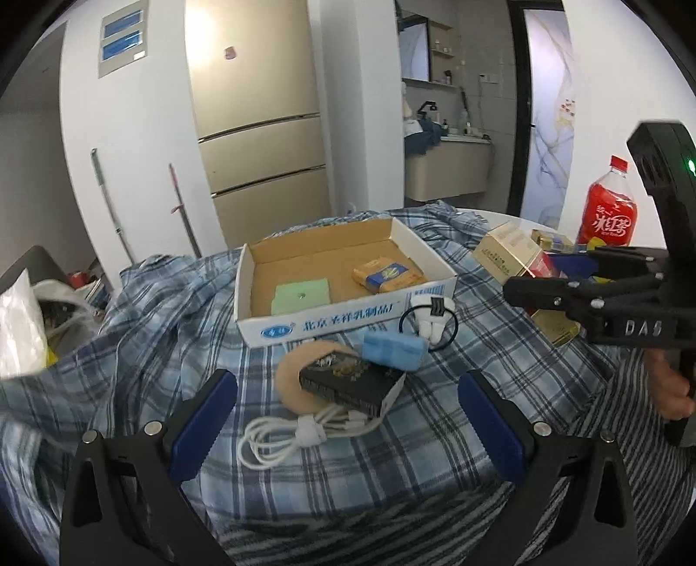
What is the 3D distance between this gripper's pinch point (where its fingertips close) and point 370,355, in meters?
0.06

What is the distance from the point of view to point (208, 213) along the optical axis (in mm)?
1417

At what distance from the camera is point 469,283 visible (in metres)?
0.33

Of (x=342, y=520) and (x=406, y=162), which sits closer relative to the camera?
(x=342, y=520)

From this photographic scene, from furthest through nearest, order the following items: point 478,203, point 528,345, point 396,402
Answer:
1. point 478,203
2. point 528,345
3. point 396,402

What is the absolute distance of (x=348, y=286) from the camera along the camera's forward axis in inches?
13.53

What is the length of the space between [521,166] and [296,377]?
2.13m

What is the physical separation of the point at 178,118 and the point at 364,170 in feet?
3.66

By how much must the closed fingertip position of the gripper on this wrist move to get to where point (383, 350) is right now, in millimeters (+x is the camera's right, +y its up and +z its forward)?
(24, -4, 48)

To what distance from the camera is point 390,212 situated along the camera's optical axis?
46.7cm

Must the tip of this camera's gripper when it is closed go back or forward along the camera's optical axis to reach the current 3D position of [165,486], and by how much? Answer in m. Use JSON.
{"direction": "back", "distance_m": 0.092}

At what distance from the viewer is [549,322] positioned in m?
0.13

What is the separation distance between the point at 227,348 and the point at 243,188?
943 mm

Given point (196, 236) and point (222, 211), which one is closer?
point (222, 211)

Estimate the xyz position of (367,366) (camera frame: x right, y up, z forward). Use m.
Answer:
(0.014, -0.052, 0.186)

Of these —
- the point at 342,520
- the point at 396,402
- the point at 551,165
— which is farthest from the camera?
the point at 551,165

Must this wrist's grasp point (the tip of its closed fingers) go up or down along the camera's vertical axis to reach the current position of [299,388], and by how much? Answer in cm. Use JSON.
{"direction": "down", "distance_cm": 4.3}

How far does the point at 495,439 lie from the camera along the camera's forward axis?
69 mm

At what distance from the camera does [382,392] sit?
0.16m

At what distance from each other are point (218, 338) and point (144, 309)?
0.14m

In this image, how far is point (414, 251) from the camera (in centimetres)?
37.0

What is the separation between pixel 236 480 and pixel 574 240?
2.486ft

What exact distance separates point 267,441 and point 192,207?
5.198 ft

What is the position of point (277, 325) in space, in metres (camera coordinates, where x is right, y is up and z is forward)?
(-0.068, -0.030, 0.251)

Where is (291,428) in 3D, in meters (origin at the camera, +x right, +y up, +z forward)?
(-0.042, -0.099, 0.177)

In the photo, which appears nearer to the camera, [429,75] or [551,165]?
[551,165]

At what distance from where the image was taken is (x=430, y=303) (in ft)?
0.86
